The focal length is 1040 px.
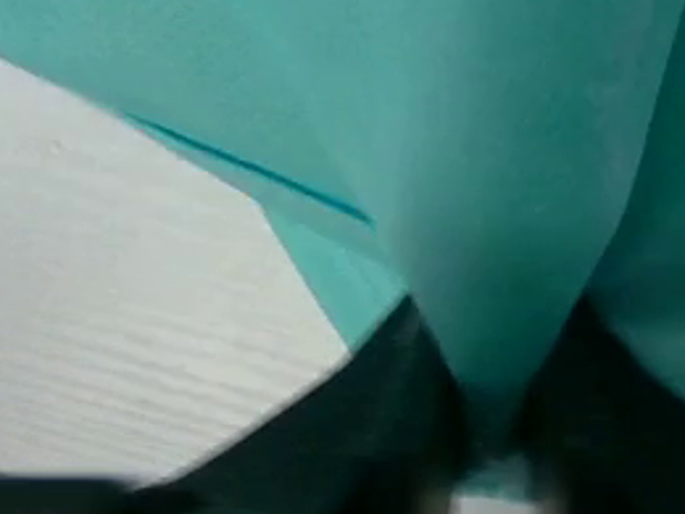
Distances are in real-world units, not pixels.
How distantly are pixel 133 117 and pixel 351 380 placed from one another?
2.37 inches

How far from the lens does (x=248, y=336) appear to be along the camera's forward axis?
0.172m

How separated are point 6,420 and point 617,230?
4.92 inches

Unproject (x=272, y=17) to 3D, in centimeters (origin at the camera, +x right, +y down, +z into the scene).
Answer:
(-0.8, -3.0, 12.9)

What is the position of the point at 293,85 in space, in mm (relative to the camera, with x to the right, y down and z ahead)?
(-6, -22, 134)

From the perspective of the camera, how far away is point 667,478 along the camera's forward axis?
7.7 centimetres

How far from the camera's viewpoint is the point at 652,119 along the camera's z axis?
0.410 feet

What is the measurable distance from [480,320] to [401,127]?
0.080 ft

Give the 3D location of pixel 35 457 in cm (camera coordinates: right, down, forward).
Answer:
(-5.6, 3.7, 20.8)

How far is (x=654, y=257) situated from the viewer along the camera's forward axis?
5.21 inches

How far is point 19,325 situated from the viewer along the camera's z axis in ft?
0.620

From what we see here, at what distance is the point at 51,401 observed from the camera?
19.7 cm

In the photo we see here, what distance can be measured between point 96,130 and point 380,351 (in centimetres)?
6.7

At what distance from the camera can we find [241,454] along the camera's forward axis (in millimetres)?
89

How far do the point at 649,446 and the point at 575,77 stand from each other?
4.5cm

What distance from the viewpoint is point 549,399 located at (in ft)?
0.337

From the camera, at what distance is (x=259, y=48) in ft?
0.436
